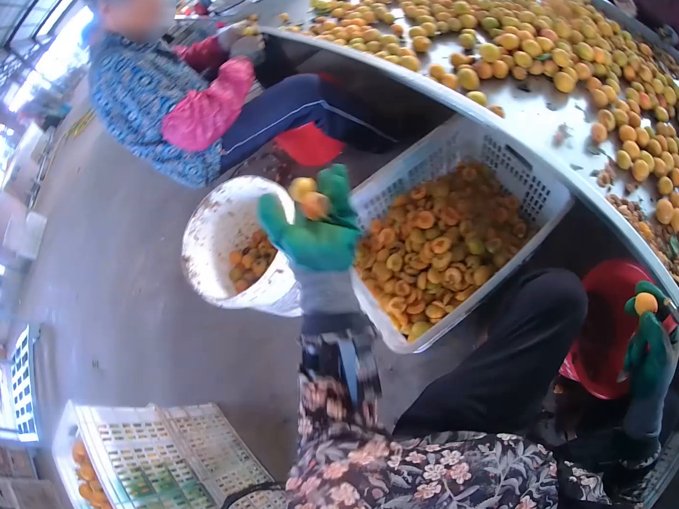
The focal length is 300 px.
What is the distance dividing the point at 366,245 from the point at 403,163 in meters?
0.256

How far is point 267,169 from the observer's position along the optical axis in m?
1.130

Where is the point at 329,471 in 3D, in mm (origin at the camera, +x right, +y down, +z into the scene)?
(-5, 179, 200)

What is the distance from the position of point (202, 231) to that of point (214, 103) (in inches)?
13.36

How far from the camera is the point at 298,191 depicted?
0.381 metres

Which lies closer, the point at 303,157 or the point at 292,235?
the point at 292,235

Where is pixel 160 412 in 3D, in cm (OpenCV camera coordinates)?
(-48.9, 44.4, 63.9)

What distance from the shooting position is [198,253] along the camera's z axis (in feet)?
2.365

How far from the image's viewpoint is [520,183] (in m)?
0.676

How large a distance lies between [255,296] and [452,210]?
0.486m

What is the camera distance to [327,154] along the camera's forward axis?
978 millimetres

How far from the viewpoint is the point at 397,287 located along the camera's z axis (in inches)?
28.04

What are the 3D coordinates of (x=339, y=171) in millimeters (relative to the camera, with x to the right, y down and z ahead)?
(1, -102, 361)

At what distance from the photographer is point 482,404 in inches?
12.93

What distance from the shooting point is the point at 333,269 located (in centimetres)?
31.8

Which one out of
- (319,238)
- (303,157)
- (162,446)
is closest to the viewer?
(319,238)

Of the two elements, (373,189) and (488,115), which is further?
(373,189)

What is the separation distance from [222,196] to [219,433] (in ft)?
2.369

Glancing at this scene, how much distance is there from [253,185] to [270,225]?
1.318 feet

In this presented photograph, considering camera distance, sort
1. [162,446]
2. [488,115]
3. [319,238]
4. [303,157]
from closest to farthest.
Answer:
[319,238], [488,115], [162,446], [303,157]

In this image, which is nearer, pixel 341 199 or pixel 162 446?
pixel 341 199

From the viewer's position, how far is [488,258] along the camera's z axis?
663 mm

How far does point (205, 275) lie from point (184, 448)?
1.595ft
